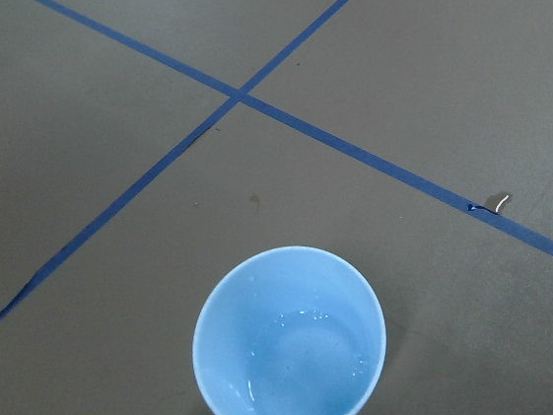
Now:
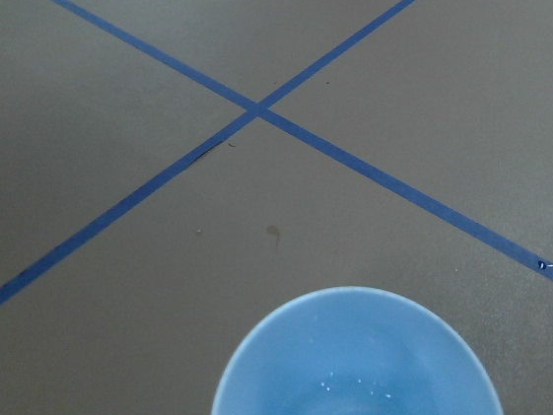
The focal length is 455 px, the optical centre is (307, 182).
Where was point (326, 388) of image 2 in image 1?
[288, 312]
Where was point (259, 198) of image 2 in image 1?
[242, 173]
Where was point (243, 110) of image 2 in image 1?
[227, 97]
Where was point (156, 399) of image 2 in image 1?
[172, 331]
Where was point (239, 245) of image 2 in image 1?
[227, 213]
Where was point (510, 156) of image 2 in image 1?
[453, 116]
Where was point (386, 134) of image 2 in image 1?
[348, 107]
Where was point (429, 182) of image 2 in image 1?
[382, 146]
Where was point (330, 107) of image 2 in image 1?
[300, 87]
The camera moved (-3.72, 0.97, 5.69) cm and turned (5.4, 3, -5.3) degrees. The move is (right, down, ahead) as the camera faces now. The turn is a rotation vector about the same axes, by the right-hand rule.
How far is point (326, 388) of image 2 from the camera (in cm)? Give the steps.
Same point in image 1: (288, 312)
Lens distortion: small
Corrected for the turn = (288, 312) rotated by (-5.4, -3, 5.3) degrees = (249, 357)
Shift in x = 249 - 326 = -77 px
Pixels from centre = 249 - 307 = -58 px
Depth = (focal length * move right - pixels from centre * move ahead) / shift = (455 * (-3.72) - (-58) * 5.69) / (-77) = (-1692.6 - (-330.02)) / (-77) = -1362.58 / (-77) = 17.7 cm
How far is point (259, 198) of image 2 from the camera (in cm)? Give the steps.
Same point in image 1: (242, 173)
Lens distortion: small
Corrected for the turn = (242, 173) rotated by (-5.4, -3, 5.3) degrees = (216, 209)
Shift in x = 216 - 259 = -43 px
Pixels from centre = 216 - 307 = -91 px
Depth = (focal length * move right - pixels from centre * move ahead) / shift = (455 * (-3.72) - (-91) * 5.69) / (-43) = (-1692.6 - (-517.79)) / (-43) = -1174.81 / (-43) = 27.3 cm
